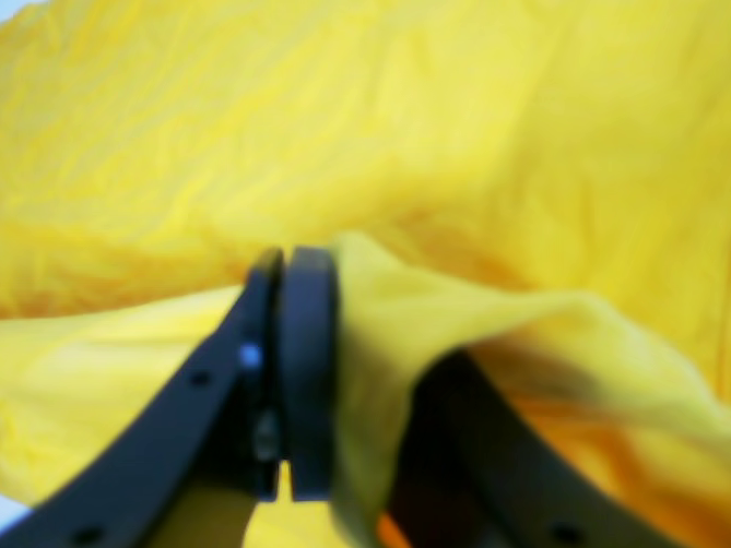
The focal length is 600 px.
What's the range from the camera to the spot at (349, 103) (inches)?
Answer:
9.9 inches.
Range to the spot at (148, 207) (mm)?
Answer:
309 millimetres.
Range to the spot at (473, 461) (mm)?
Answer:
68 millimetres.
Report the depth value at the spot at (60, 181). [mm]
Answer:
372 millimetres.
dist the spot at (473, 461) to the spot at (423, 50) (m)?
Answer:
0.199 metres.
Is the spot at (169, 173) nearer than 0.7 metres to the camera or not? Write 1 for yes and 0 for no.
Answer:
1
